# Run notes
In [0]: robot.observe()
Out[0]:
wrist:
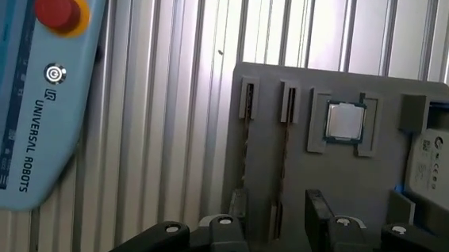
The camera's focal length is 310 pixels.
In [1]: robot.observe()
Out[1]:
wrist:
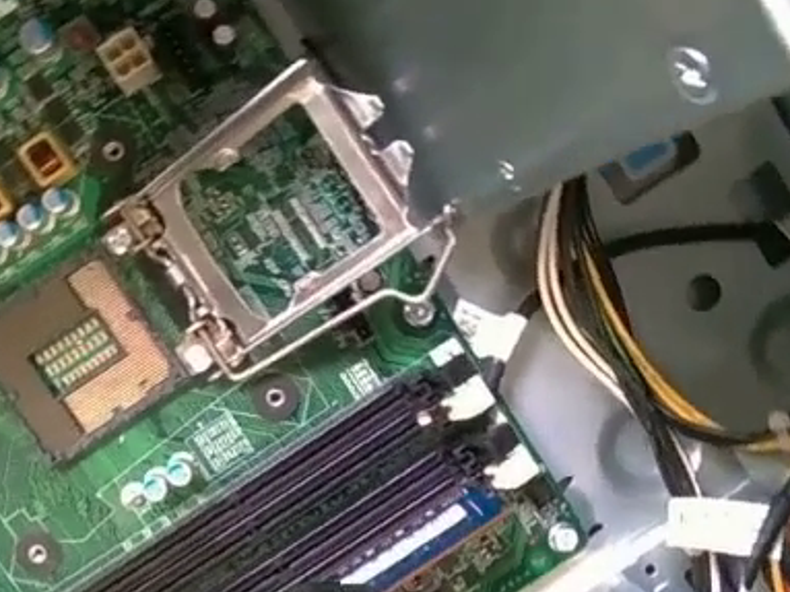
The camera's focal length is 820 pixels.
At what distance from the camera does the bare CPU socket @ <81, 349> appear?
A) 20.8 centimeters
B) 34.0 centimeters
A)
